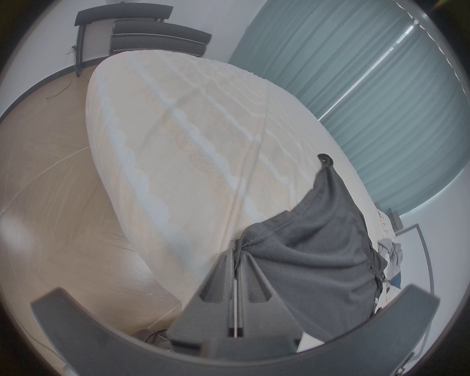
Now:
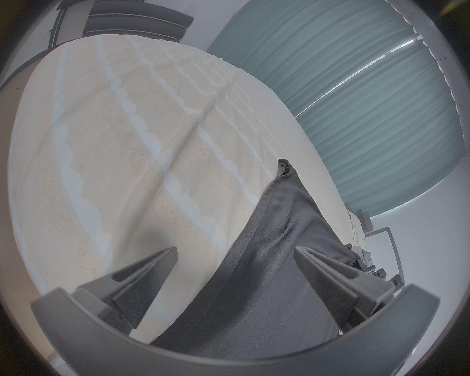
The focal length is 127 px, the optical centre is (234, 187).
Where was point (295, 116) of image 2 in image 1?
[319, 119]
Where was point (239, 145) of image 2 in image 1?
[290, 141]
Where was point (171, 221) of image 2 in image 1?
[270, 179]
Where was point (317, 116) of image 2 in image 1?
[340, 118]
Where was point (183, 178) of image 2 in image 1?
[268, 157]
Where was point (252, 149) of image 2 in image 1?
[298, 145]
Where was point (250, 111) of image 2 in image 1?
[287, 117]
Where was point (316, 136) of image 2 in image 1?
[340, 137]
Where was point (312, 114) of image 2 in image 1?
[334, 116]
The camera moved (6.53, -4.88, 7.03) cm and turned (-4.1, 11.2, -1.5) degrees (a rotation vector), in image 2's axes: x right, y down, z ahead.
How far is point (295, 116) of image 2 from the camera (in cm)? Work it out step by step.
In image 1: (319, 119)
Lens distortion: too large to triangulate
Depth ≈ 125.5 cm
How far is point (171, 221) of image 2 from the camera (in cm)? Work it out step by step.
In image 1: (270, 179)
Lens distortion: small
Corrected for the turn = (270, 179) rotated by (4.1, -11.2, 1.5) degrees = (245, 171)
Parallax in x = 245 - 171 = 74 px
Pixels from centre = 245 - 234 = 11 px
Depth = (focal length * move right - pixels from centre * move ahead) / parallax = (127 * 6.53 - 11 * 7.03) / 74 = (829.31 - 77.33) / 74 = 751.98 / 74 = 10.2 cm
